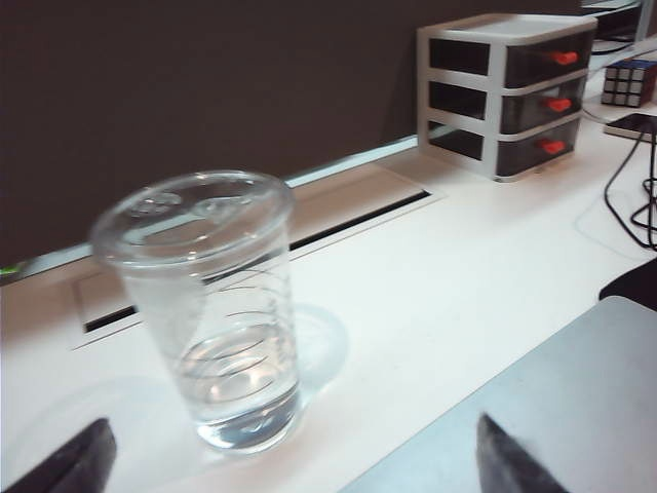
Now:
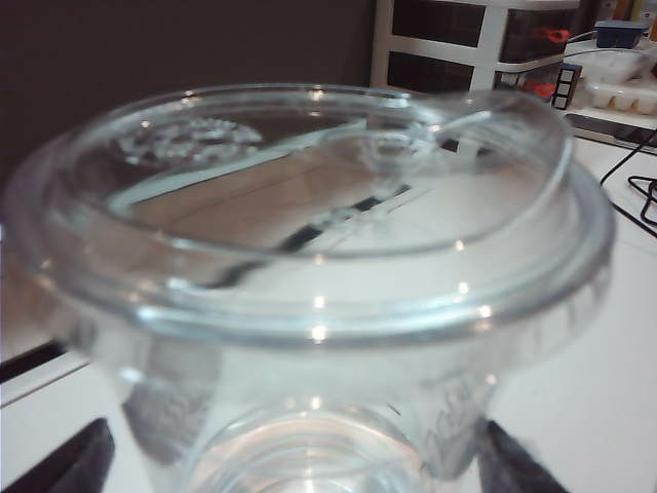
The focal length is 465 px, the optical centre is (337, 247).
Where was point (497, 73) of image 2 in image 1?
[503, 97]
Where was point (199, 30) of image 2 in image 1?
[267, 91]
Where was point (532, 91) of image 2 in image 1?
[548, 107]
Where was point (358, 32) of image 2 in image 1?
[402, 68]
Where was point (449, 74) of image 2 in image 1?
[472, 98]
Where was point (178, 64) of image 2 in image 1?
[254, 115]
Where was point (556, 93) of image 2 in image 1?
[629, 93]
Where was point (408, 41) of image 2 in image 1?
[440, 73]
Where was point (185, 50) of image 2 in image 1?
[258, 106]
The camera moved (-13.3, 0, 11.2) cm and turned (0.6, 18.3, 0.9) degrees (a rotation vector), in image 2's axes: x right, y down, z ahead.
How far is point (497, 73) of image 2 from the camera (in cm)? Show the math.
Match in image 1: (503, 97)
Lens distortion: small
Corrected for the turn = (503, 97) rotated by (-0.6, -18.3, -0.9) degrees = (346, 109)
Disparity in x = 346 - 497 = -151 px
Pixels from centre = 346 - 337 = 9 px
Depth = (focal length * move right - pixels from centre * move ahead) / disparity = (465 * (-13.3) - 9 * 11.2) / (-151) = (-6184.5 - 100.8) / (-151) = -6285.3 / (-151) = 41.6 cm
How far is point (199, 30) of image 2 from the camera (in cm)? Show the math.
Match in image 1: (267, 91)
Lens distortion: small
Corrected for the turn = (267, 91) rotated by (-0.6, -18.3, -0.9) degrees = (99, 82)
Disparity in x = 99 - 199 = -100 px
Pixels from centre = 99 - 337 = -238 px
Depth = (focal length * move right - pixels from centre * move ahead) / disparity = (465 * (-13.3) - (-238) * 11.2) / (-100) = (-6184.5 - (-2665.6)) / (-100) = -3518.9 / (-100) = 35.2 cm
